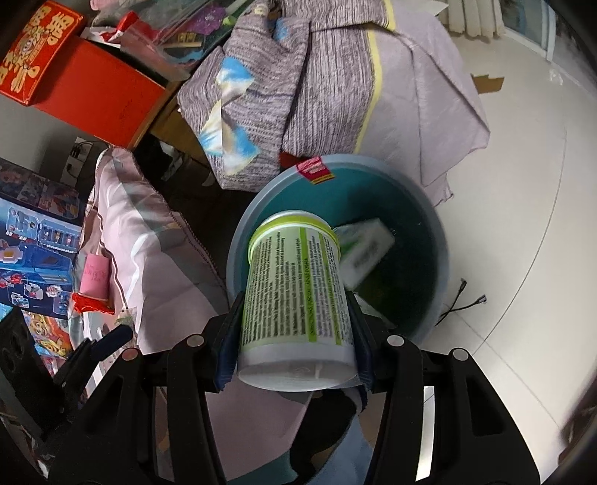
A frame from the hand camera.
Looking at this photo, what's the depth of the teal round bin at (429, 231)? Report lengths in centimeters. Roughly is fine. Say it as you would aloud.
seventeen centimetres
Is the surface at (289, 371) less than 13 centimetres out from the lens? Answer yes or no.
yes
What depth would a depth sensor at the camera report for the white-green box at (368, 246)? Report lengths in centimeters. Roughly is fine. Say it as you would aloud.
twenty-five centimetres
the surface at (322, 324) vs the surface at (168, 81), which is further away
the surface at (168, 81)
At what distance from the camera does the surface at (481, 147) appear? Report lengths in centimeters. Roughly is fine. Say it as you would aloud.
thirty-eight centimetres
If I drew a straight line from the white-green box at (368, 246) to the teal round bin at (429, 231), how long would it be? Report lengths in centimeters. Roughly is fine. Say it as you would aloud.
eight centimetres
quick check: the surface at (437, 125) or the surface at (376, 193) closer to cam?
the surface at (376, 193)
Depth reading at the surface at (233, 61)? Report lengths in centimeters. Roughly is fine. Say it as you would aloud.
twenty centimetres
